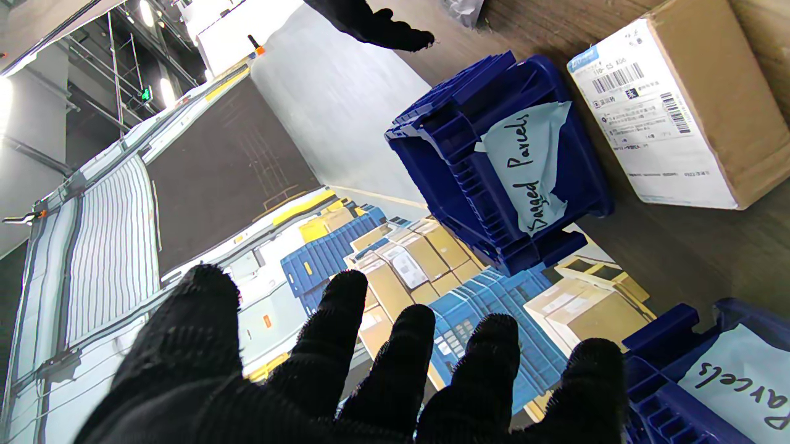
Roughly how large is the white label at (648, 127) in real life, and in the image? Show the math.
True size ≈ 12.5 cm
Endpoints: (605, 39), (686, 204)
Size in the image = sqrt((686 - 605)^2 + (204 - 39)^2) = 184 px
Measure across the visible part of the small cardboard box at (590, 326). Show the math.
True size ≈ 11.0 cm
Endpoints: (569, 347), (622, 296)
Size in the image = sqrt((622 - 569)^2 + (347 - 296)^2) = 74 px
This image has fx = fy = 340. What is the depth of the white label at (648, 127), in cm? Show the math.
Distance from the camera = focal length * true size / size in the image = 340 * 12.5 / 184 = 23.1 cm
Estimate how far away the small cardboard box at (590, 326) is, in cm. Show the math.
Distance from the camera = focal length * true size / size in the image = 340 * 11.0 / 74 = 50.5 cm
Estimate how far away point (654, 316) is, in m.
0.470
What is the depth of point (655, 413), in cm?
25.2
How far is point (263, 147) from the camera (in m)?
0.841
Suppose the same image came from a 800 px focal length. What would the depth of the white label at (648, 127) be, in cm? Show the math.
Distance from the camera = focal length * true size / size in the image = 800 * 12.5 / 184 = 54.3 cm
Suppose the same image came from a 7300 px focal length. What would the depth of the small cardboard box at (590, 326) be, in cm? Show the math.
Distance from the camera = focal length * true size / size in the image = 7300 * 11.0 / 74 = 1085.1 cm
